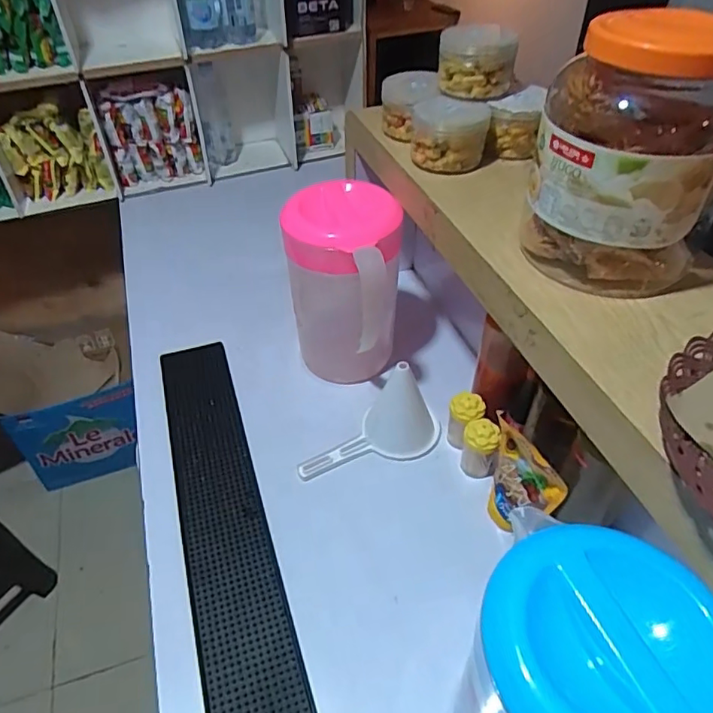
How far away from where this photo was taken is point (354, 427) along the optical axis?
759mm

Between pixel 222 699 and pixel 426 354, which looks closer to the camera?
pixel 222 699

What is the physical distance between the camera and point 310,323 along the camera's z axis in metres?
0.845

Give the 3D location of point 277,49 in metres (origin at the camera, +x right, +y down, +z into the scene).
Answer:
(-0.162, -0.628, 1.113)

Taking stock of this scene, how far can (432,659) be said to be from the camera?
557 mm

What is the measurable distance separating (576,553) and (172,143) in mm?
1155

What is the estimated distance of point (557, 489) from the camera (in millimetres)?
580

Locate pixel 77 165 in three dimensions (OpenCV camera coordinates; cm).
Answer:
(-59.1, -40.5, 114.8)

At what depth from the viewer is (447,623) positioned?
22.89 inches

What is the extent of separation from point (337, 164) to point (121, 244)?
53.8cm

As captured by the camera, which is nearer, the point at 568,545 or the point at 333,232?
the point at 568,545

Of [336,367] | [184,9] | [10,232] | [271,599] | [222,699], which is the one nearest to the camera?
[222,699]

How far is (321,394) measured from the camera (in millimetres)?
838

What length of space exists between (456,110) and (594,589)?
54.2 centimetres

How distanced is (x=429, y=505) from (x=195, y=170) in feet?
3.114

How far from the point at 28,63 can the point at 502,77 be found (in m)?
0.854

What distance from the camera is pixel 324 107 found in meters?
1.308

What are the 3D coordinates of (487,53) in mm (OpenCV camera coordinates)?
(150, -346, 629)

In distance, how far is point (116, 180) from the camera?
1.178 metres

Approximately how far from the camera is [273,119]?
134.0 centimetres

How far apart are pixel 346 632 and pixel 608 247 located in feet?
1.482

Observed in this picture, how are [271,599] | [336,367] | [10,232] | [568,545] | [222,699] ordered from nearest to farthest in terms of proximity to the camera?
[568,545] → [222,699] → [271,599] → [336,367] → [10,232]

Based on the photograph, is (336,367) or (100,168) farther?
(100,168)
